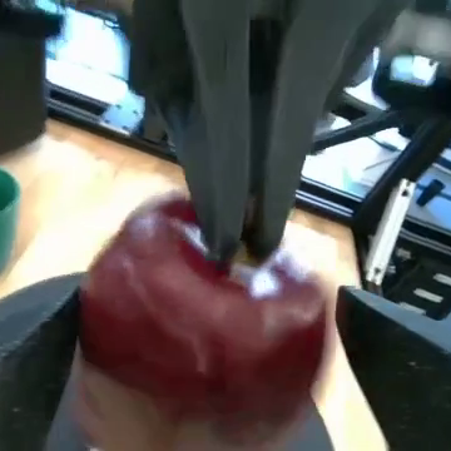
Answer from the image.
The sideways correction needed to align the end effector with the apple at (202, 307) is 0.003 meters to the left.
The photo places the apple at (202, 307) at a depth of 0.090 meters.
